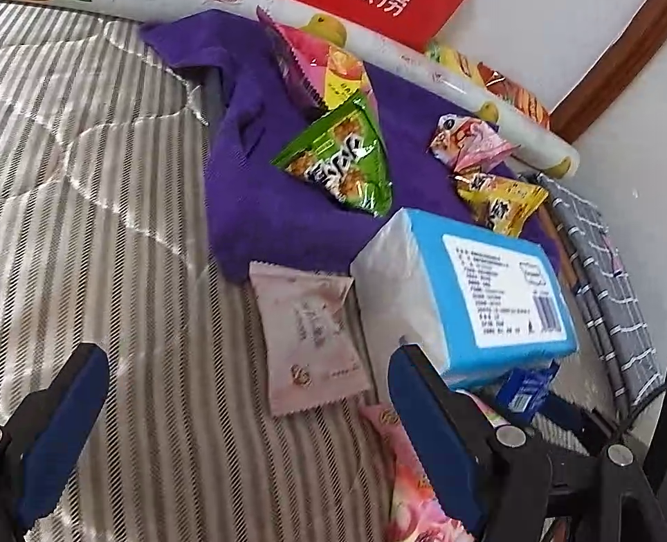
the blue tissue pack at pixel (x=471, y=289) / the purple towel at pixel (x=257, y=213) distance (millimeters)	116
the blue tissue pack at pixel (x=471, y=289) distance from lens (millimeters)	214
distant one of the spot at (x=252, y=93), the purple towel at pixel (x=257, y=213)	spot at (x=252, y=93)
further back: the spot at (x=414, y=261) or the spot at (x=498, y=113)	spot at (x=498, y=113)
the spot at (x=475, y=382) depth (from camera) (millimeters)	229
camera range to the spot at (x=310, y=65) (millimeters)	271
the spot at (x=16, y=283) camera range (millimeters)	144
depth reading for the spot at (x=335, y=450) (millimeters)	192
